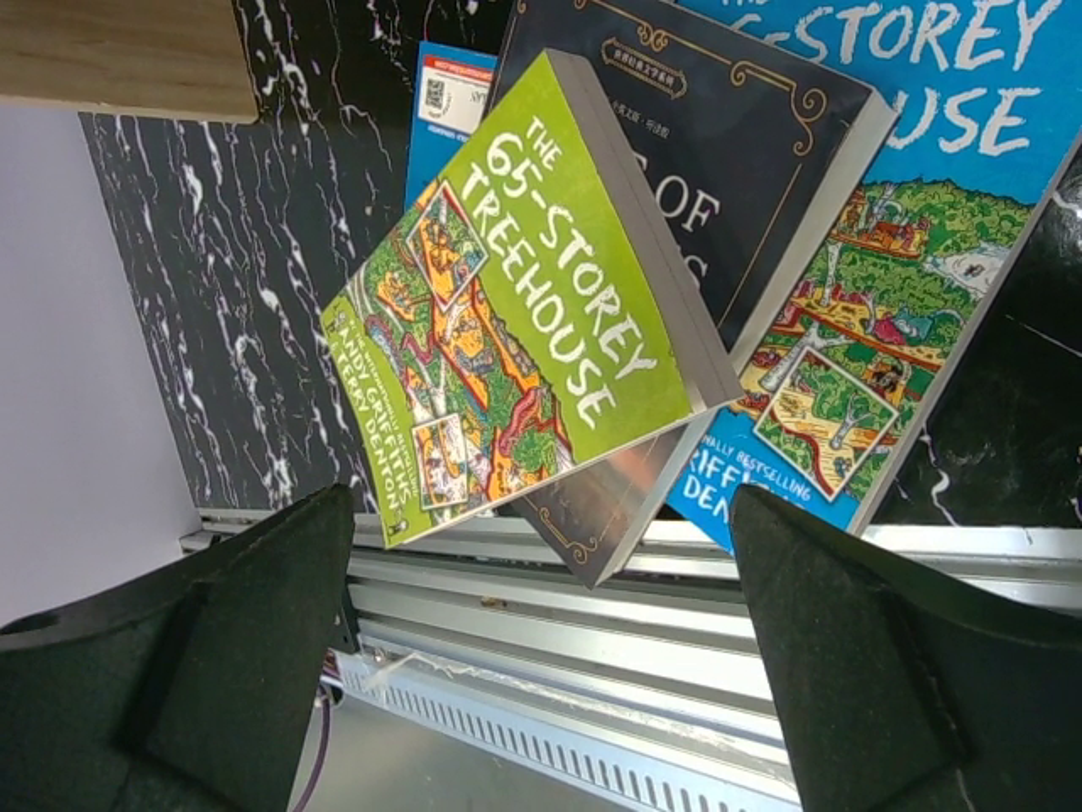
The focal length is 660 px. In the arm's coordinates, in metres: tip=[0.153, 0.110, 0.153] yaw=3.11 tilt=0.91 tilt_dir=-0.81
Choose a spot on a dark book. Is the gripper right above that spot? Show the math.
Dark book: pixel (753, 139)
Spot straight below the gripper: (736, 411)
Offset right in the image ≈ -0.001 m
Offset up in the image ≈ 0.082 m
Image right, in the arm's axes = (cos(yaw), sin(yaw)) = (cos(3.11), sin(3.11)) = (-1.000, 0.032)
Image up, in the arm's axes = (-sin(yaw), cos(yaw)) = (-0.032, -1.000)
Move = offset right × image right + offset up × image up = -0.001 × (-1.000, 0.032) + 0.082 × (-0.032, -1.000) = (-0.002, -0.082) m
Goal = tip + move = (0.153, 0.110) + (-0.002, -0.082) = (0.151, 0.028) m
Length of the move = √((-0.002)² + (-0.082)²) = 0.082 m
Lined up (within 0.02 m)? 0.082 ≥ 0.02, so no
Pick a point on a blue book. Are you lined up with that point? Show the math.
Blue book: pixel (842, 379)
Spot straight below the gripper: (736, 411)
Offset right in the image ≈ 0.024 m
Offset up in the image ≈ 0.010 m
Image right, in the arm's axes = (cos(yaw), sin(yaw)) = (cos(3.11), sin(3.11)) = (-1.000, 0.032)
Image up, in the arm's axes = (-sin(yaw), cos(yaw)) = (-0.032, -1.000)
Move = offset right × image right + offset up × image up = 0.024 × (-1.000, 0.032) + 0.010 × (-0.032, -1.000) = (-0.024, -0.009) m
Goal = tip + move = (0.153, 0.110) + (-0.024, -0.009) = (0.129, 0.101) m
Length of the move = √((-0.024)² + (-0.009)²) = 0.026 m
Lined up (within 0.02 m)? 0.026 ≥ 0.02, so no
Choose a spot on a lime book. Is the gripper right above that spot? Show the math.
Lime book: pixel (524, 330)
Spot straight below the gripper: (736, 411)
Offset right in the image ≈ -0.077 m
Offset up in the image ≈ 0.021 m
Image right, in the arm's axes = (cos(yaw), sin(yaw)) = (cos(3.11), sin(3.11)) = (-1.000, 0.032)
Image up, in the arm's axes = (-sin(yaw), cos(yaw)) = (-0.032, -1.000)
Move = offset right × image right + offset up × image up = -0.077 × (-1.000, 0.032) + 0.021 × (-0.032, -1.000) = (0.076, -0.023) m
Goal = tip + move = (0.153, 0.110) + (0.076, -0.023) = (0.229, 0.087) m
Length of the move = √(0.076² + (-0.023)²) = 0.079 m
Lined up (within 0.02 m)? 0.079 ≥ 0.02, so no
